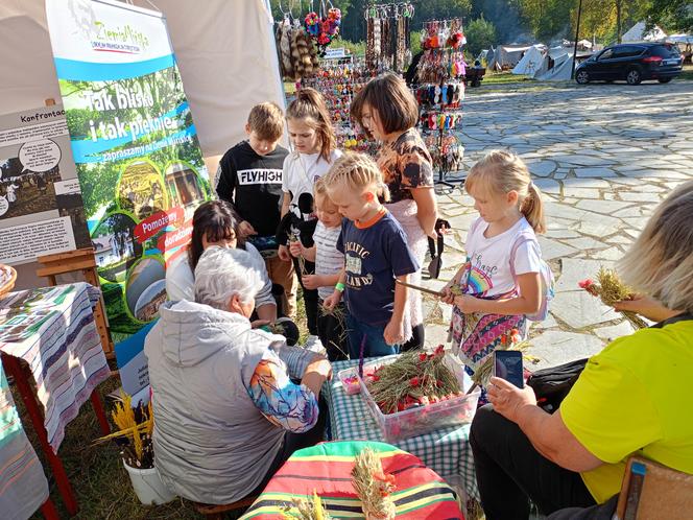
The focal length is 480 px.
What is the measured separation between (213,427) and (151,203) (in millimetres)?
2225

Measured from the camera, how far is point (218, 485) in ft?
6.29

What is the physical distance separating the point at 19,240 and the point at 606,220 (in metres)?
6.22

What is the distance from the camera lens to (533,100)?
55.3 ft

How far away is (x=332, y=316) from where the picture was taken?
111 inches

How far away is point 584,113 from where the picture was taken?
43.8 feet

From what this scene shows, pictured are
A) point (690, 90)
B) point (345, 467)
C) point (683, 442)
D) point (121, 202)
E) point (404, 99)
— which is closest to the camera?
point (683, 442)

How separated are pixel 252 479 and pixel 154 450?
47 cm

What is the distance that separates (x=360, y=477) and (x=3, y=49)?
4.64 meters

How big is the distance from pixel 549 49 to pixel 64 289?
37591 mm

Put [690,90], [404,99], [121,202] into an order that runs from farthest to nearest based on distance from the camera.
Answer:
1. [690,90]
2. [121,202]
3. [404,99]

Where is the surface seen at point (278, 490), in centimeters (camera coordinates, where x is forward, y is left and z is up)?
(147, 21, -71)

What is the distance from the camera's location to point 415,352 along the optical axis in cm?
208

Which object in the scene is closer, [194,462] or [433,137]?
[194,462]

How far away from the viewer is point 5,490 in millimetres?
2057

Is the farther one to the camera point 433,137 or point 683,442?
point 433,137

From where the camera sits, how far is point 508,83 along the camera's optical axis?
25.8 metres

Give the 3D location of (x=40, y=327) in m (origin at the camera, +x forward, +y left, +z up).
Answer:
(2.37, 1.51, -0.33)

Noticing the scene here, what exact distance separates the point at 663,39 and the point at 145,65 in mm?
37531

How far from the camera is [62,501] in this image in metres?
2.68

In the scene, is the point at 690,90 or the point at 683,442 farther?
the point at 690,90

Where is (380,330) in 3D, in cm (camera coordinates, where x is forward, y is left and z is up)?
(258, -18, -38)

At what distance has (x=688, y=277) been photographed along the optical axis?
47.0 inches
